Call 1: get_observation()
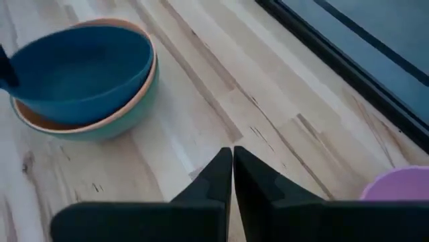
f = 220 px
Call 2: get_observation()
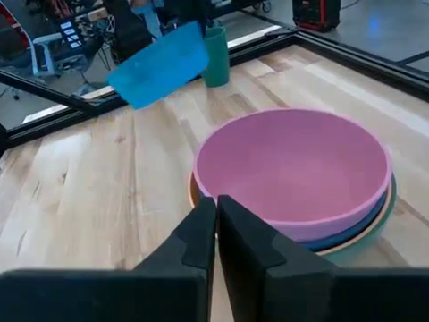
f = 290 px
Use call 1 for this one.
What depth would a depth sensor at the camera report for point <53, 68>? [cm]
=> About 26.6 centimeters
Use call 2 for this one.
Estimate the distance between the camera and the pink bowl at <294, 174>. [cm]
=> About 30.2 centimeters
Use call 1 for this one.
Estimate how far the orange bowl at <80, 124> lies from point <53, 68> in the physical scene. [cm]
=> About 9.7 centimeters
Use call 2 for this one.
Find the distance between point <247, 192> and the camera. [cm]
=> About 29.7 centimeters
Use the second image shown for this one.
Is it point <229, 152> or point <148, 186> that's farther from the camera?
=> Point <148, 186>
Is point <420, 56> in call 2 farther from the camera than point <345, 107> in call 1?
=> Yes
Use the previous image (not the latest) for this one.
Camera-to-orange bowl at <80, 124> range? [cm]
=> About 22.8 centimeters
